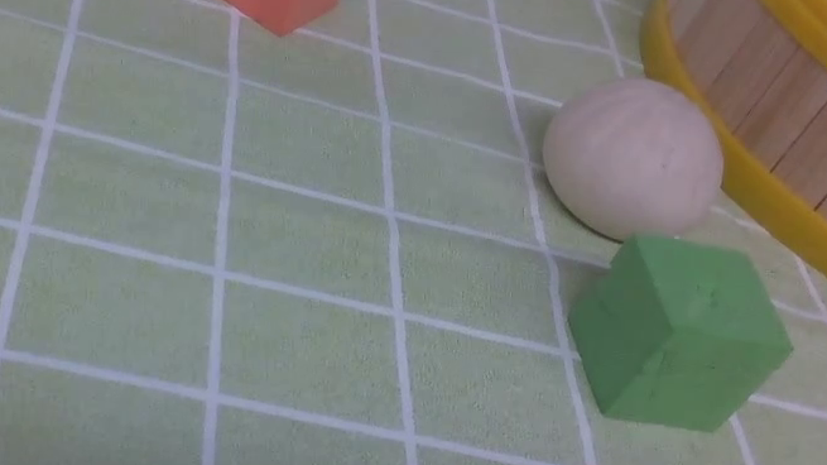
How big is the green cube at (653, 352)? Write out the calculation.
Actual size ≈ 5.4 cm
Edges: (599, 407), (748, 259)
Size in pixels = √((748 − 599)² + (407 − 259)²) = 210 px
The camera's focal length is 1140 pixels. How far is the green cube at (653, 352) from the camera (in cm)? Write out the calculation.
Distance from the camera = focal length × actual size / size in pixels = 1140 × 5.4 / 210 = 29.3 cm
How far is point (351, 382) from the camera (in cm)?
27.4
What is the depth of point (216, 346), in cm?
26.7
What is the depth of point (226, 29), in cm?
35.1
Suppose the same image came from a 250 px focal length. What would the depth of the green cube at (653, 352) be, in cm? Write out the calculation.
Distance from the camera = focal length × actual size / size in pixels = 250 × 5.4 / 210 = 6.4 cm
